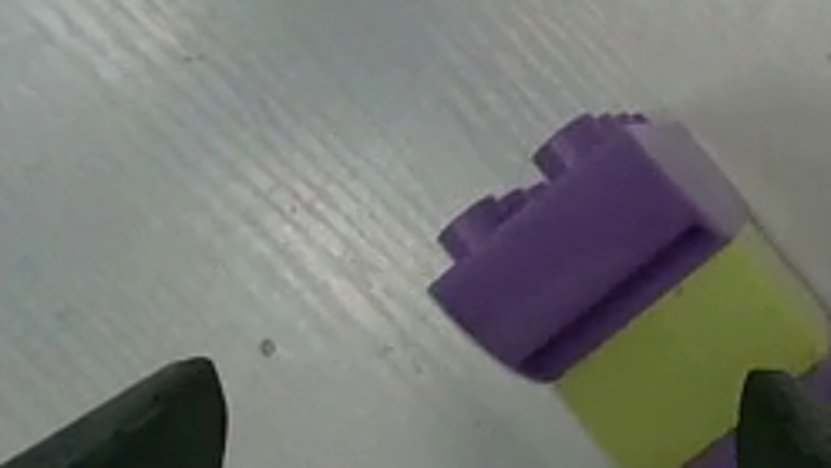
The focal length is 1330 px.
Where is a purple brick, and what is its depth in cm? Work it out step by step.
Pixel: (556, 257)
Edges: (536, 185), (639, 309)
Apparent size = √((639 − 536)² + (309 − 185)²) = 161 px
Real size ≈ 1.9 cm
Distance = focal length × real size ÷ apparent size = 1330 × 1.9 ÷ 161 = 15.7 cm
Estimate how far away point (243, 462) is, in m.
0.231
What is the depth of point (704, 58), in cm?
20.6
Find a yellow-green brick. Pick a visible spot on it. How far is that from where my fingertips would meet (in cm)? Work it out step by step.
Where the fingertips would meet: pixel (473, 396), depth ≈ 14.9 cm
Yellow-green brick: pixel (654, 392), depth ≈ 15.7 cm
Forward = object depth − fingertip depth = 15.7 − 14.9 = 0.8 cm
Right of the fingertips ≈ 2.1 cm
Down from the fingertips ≈ 0.0 cm
Total distance = √(forward² + right² + down²) = √(0.8² + 2.1² + 0.0²) = 2.2 cm
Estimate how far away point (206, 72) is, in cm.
22.6
